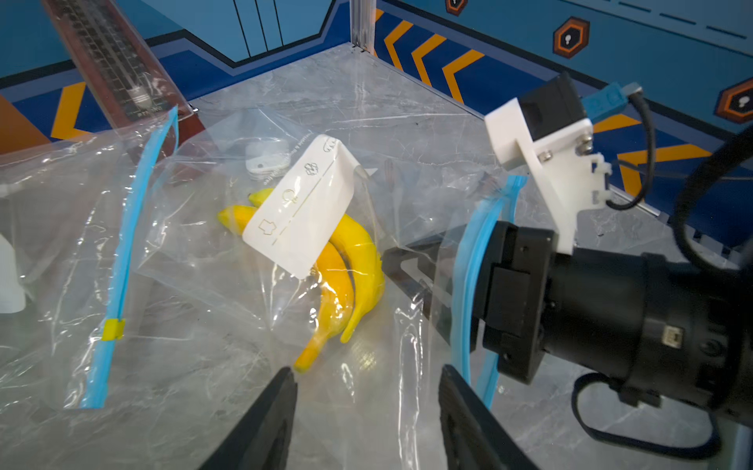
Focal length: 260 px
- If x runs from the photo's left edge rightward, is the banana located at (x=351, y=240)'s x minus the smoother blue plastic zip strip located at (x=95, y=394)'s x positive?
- yes
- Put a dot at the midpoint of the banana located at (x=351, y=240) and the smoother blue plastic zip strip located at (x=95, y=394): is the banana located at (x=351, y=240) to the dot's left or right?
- right
